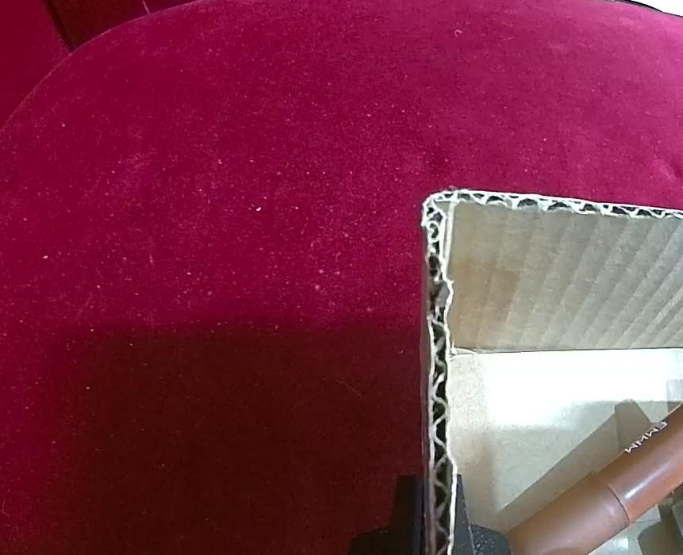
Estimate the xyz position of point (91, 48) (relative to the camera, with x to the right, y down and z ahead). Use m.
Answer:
(-0.192, -0.178, 0.304)

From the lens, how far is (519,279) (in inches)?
4.21

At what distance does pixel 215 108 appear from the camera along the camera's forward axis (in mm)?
223

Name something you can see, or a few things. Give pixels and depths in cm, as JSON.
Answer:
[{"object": "brown tube", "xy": [621, 475], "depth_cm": 9.4}]

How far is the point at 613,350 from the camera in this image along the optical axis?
134mm

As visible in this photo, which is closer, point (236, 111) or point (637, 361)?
point (637, 361)

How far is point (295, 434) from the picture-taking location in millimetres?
134

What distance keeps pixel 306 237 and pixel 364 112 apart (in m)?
0.071

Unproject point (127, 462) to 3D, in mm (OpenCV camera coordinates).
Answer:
(-70, 55, 136)

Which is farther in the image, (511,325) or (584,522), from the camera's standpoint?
(511,325)

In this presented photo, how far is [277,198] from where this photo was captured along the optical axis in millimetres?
183

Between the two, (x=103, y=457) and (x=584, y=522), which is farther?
(x=103, y=457)

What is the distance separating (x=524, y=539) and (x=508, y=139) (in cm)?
15.3

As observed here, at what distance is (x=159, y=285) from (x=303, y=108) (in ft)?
0.330

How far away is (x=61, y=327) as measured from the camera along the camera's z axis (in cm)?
16.8

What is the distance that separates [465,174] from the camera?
17.9cm

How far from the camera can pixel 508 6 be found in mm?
252

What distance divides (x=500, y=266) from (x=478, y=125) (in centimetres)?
11.1
